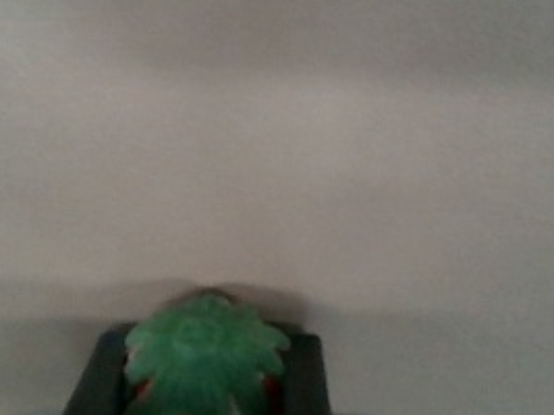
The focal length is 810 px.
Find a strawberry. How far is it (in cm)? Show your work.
Pixel: (200, 395)
Opposite edges: (124, 377), (281, 397)
Size in the image = √((281 − 124)² + (397 − 377)²) = 158 px
True size ≈ 2.8 cm
Depth = focal length × true size / size in the image = 810 × 2.8 / 158 = 14.4 cm
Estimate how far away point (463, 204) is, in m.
0.150
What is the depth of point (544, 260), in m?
0.153
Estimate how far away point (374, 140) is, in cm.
14.6
